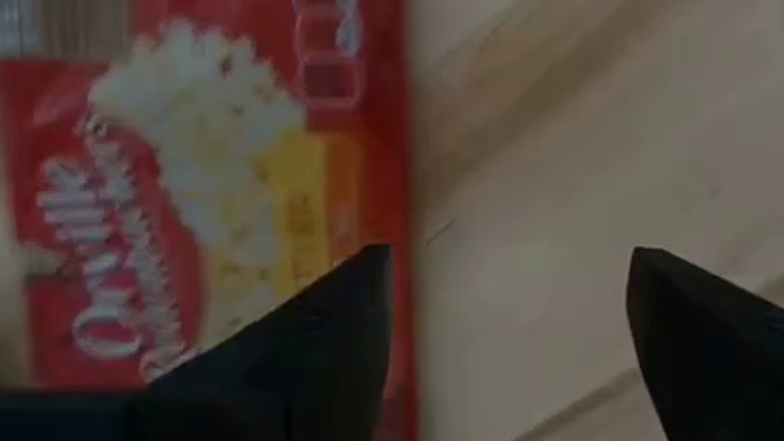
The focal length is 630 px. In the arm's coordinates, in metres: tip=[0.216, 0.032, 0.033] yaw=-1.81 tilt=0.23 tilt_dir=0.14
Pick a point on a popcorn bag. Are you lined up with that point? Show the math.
Popcorn bag: at (193, 43)
Spot straight below the gripper: (518, 215)
Offset right in the image ~ -0.075 m
Offset up in the image ~ 0.043 m
Image right, in the arm's axes = (cos(yaw), sin(yaw)) = (cos(-1.81), sin(-1.81)) = (-0.237, -0.972)
Image up, in the arm's axes = (-sin(yaw), cos(yaw)) = (0.972, -0.237)
Move = offset right * image right + offset up * image up = -0.075 * (-0.237, -0.972) + 0.043 * (0.972, -0.237) = (0.060, 0.063) m
New position = tip + move = (0.216, 0.032) + (0.060, 0.063) = (0.276, 0.095) m
Length of the move = sqrt(0.060**2 + 0.063**2) = 0.087 m
Lined up (within 0.02 m)? 0.087 >= 0.02, so no
